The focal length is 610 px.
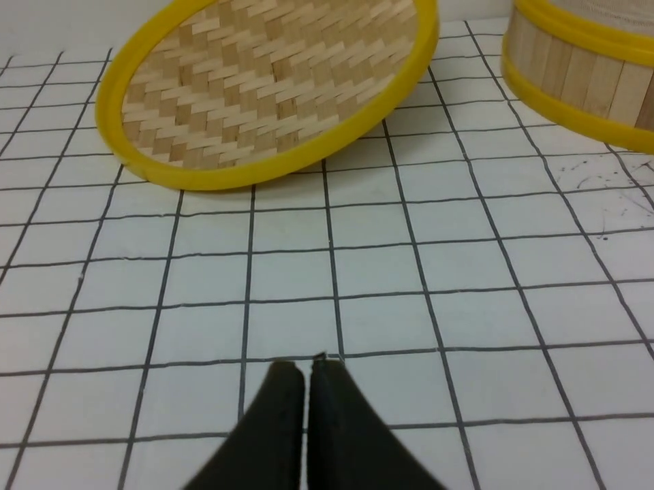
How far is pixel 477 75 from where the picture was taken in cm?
49.3

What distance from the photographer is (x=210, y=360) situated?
11.18 inches

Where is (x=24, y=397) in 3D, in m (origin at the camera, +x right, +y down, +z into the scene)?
(-0.134, 0.068, 0.268)

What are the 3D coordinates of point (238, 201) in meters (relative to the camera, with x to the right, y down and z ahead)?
(-0.054, -0.027, 0.377)

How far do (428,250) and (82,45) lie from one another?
0.400m

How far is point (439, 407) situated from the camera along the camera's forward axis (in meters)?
0.266

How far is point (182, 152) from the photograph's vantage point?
40.4 cm

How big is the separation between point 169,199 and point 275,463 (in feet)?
1.046

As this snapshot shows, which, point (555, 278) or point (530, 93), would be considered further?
point (530, 93)

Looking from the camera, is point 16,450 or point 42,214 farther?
point 42,214

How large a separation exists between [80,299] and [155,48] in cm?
23.0

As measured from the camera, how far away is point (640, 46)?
37.1 centimetres

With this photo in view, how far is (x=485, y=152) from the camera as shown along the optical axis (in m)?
0.412

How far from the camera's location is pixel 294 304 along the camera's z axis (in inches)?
12.26

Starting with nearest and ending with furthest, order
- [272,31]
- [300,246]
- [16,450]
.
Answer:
[16,450], [300,246], [272,31]

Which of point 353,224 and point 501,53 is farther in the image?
point 501,53

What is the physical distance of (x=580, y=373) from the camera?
279 mm

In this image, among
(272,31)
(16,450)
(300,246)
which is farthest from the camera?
(272,31)

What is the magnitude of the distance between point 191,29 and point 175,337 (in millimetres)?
275

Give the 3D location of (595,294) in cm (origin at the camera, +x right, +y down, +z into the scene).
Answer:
(13.4, 2.5, 31.6)

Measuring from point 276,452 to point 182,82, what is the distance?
1.317 feet

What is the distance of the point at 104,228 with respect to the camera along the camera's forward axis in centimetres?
35.7

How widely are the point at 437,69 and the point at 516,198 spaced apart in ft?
0.567
